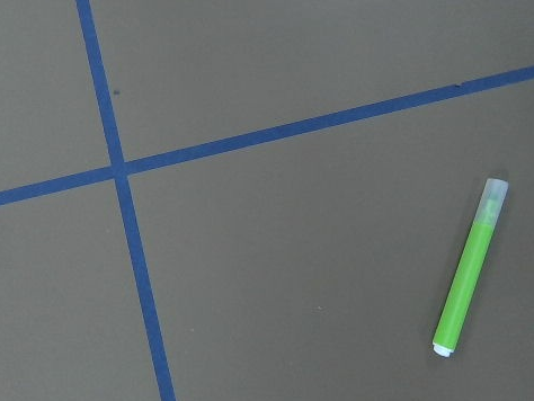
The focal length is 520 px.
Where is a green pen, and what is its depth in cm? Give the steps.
Location: (446, 335)
Endpoints: (440, 354), (499, 179)
Size in the image = √((499 - 440)² + (354 - 179)²) = 185 px
Actual size ≈ 13.5 cm
Distance from the camera = focal length · actual size / size in the image = 520 · 13.5 / 185 = 37.9 cm
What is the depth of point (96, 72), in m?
0.403
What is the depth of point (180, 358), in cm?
38.1
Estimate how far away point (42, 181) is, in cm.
39.3
